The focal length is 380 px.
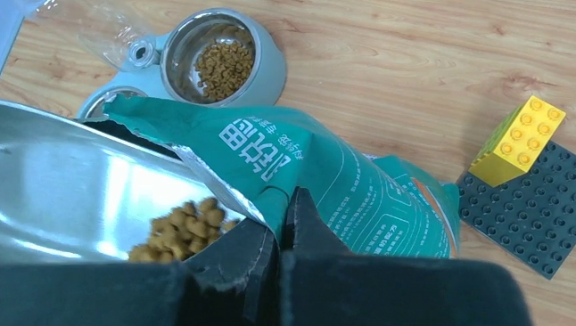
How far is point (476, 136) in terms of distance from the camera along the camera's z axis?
436mm

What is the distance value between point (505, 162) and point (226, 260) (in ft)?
1.061

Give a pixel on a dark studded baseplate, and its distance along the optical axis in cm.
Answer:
[548, 207], 39.9 cm

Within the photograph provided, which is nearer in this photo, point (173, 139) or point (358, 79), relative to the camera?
point (173, 139)

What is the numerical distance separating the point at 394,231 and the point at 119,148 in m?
0.129

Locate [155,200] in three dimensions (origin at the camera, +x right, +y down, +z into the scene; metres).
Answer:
(-0.056, 0.016, 0.164)

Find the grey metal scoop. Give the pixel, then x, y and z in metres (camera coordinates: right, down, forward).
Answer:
(31, 189), at (-0.107, 0.011, 0.162)

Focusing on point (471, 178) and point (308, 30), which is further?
point (308, 30)

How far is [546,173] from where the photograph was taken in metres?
0.404

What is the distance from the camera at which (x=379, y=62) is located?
477 mm

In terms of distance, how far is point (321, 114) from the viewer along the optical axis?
0.483 meters

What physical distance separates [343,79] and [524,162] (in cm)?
23.6

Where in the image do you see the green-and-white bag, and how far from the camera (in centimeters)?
(325, 175), 15.2 centimeters

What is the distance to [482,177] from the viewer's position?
0.408 metres

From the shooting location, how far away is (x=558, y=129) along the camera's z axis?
417 millimetres

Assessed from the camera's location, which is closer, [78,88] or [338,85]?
[338,85]

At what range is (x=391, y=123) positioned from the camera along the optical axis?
46.1 cm

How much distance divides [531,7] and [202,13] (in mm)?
405

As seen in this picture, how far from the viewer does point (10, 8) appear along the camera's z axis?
2.205 ft

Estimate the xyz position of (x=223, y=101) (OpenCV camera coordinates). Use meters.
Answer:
(-0.077, -0.073, 0.457)

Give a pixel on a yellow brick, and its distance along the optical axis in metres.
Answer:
(517, 140), 0.325 metres
